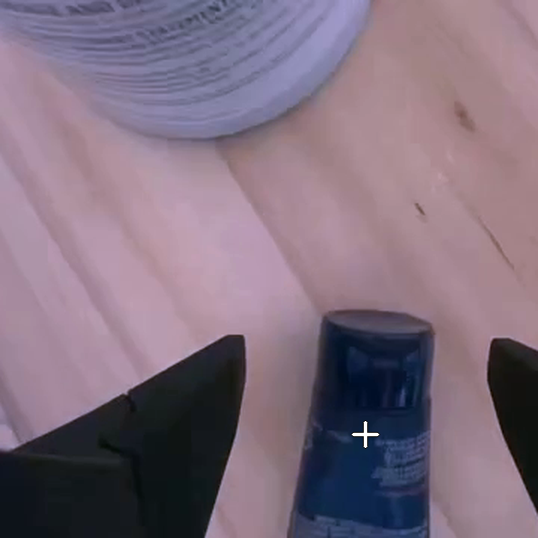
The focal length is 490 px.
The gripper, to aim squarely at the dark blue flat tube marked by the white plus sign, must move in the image down.
